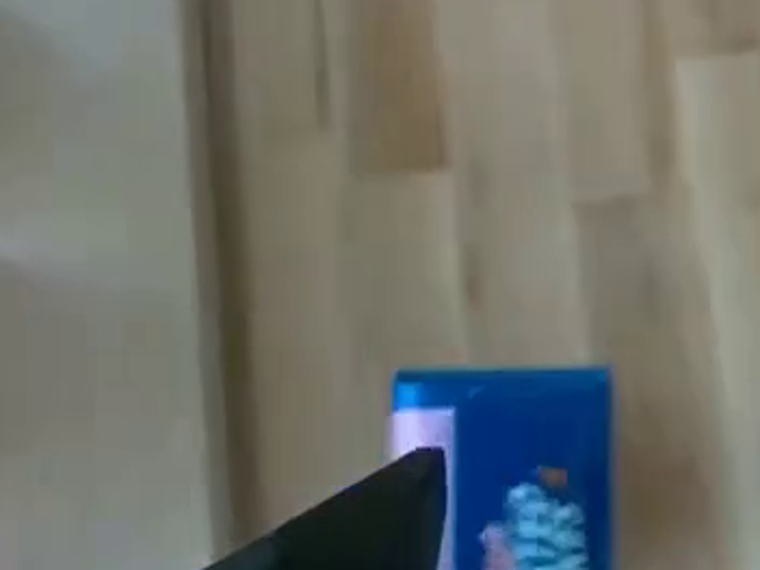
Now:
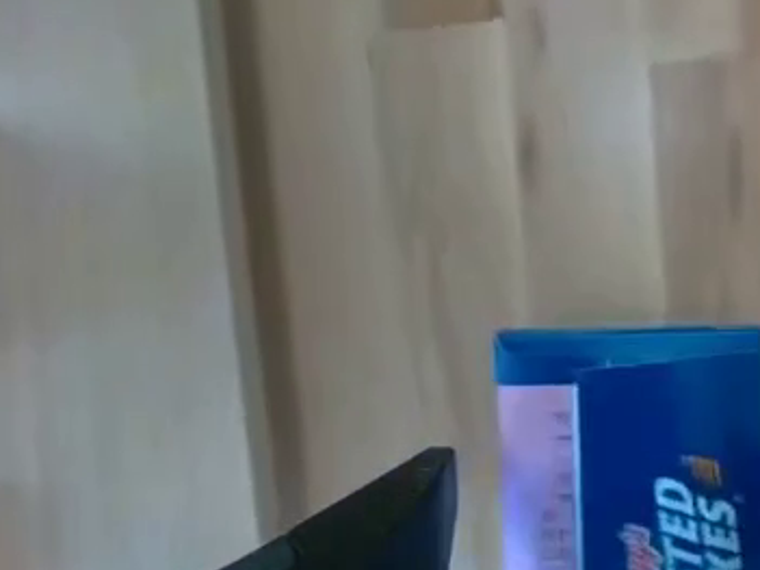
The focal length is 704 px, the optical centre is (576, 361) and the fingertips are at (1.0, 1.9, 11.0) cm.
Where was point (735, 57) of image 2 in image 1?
[644, 196]
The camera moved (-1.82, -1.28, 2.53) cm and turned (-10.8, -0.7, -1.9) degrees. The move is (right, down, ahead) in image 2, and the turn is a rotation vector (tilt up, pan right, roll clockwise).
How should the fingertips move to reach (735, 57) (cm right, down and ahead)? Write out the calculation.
Same point in image 1: (644, 196)
Lens distortion: small
Corrected for the turn = (644, 196) rotated by (10.8, 0.7, 1.9) degrees = (666, 50)
Disparity in x = 666 − 735 = -69 px
Pixels from centre = 666 − 576 = 90 px
Depth = (focal length × move right − pixels from centre × move ahead) / disparity = (704 × (-1.82) − 90 × 2.53) / (-69) = (-1281.28 − 227.7) / (-69) = -1508.98 / (-69) = 21.9 cm
Right of the camera = (x − centre x) × depth / focal length = (735 − 576) × 21.9 / 704 = 4.9 cm
Down from the camera = (y − centre y) × depth / focal length = (57 − 361) × 21.9 / 704 = -9.5 cm
Offset = (right, down, depth) − fingertips = (4.9, -9.5, 21.9) − (1.0, 1.9, 11.0) = (3.9, -11.4, 10.9) cm
Between the fingers? no
